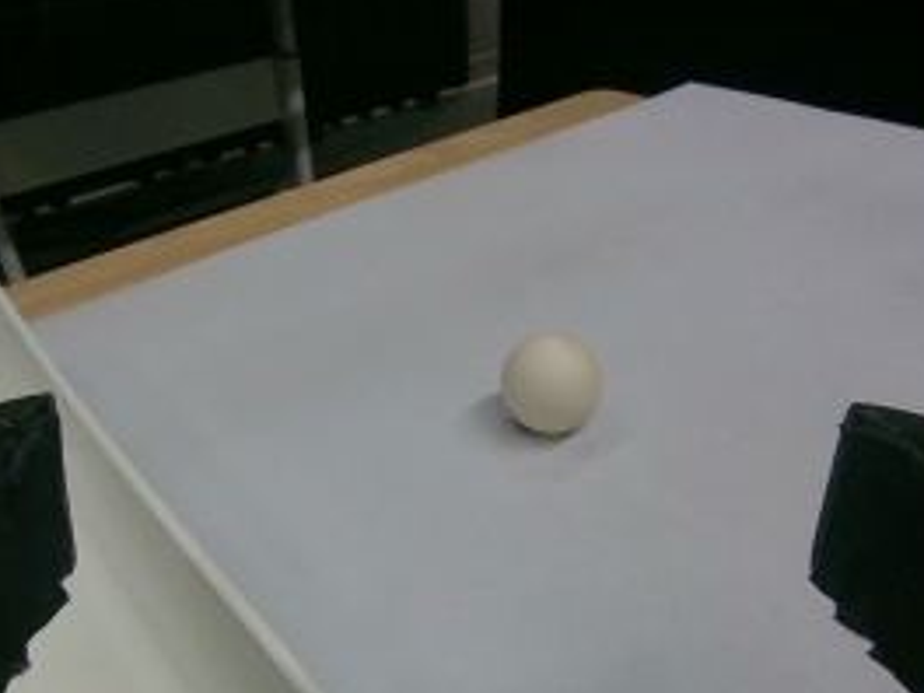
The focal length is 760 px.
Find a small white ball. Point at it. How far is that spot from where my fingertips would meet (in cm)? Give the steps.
Where the fingertips would meet: pixel (435, 449), depth: about 11.4 cm
Small white ball: pixel (554, 372), depth: about 29.3 cm
Forward = object depth - fingertip depth = 29.3 - 11.4 = 17.9 cm
Right of the fingertips: about 6.1 cm
Down from the fingertips: about -1.8 cm
Total distance = sqrt(forward^2 + right^2 + down^2) = sqrt(17.9^2 + 6.1^2 + (-1.8)^2) = 19.0 cm
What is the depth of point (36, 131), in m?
1.719
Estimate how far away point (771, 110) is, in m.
0.609
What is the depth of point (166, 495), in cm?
29.9
